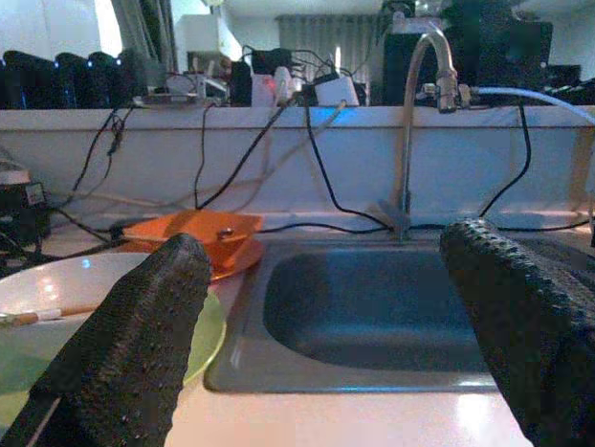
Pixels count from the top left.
<question>How far off is the tap seen at (447, 88) from whoever took this picture? (in millimetres)</question>
<answer>448 mm</answer>
<question>Can you tell how far the surface at (319, 418) is from the camera? (in millimetres)</question>
<answer>266 mm</answer>
<question>How far off is the surface at (127, 200) from whoever took this picture? (in millimetres)</question>
<answer>698 mm</answer>
<question>Please tell me whether the surface at (353, 301) or the surface at (261, 304) is farther from the camera.</question>
<answer>the surface at (353, 301)</answer>
<question>Could you estimate how far the surface at (521, 120) is from the camera? (in millimetres)</question>
<answer>627 mm</answer>
